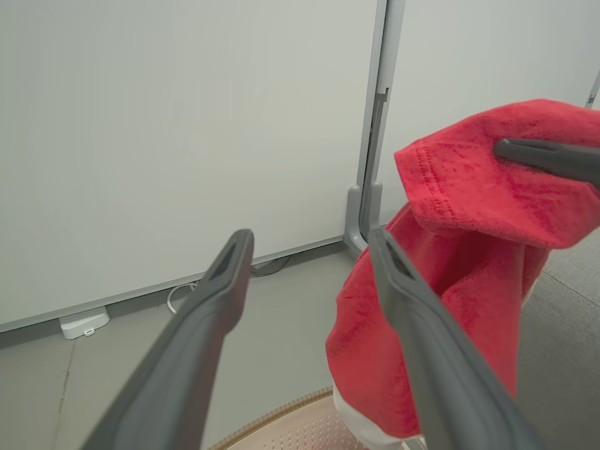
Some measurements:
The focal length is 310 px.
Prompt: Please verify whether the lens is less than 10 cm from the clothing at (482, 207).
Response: nope

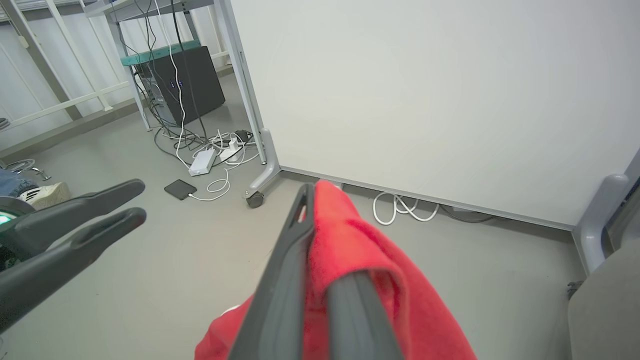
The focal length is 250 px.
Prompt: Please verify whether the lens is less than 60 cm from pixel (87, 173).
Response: nope

